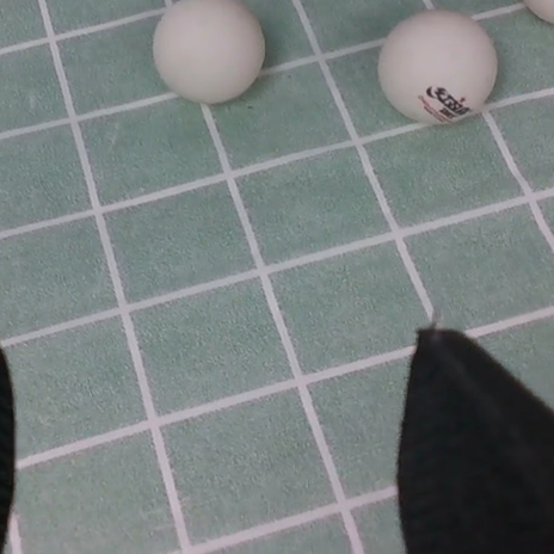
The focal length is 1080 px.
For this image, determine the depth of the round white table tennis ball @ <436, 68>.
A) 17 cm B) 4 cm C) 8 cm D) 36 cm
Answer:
D)
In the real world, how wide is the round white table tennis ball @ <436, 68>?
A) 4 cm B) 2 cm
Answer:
A)
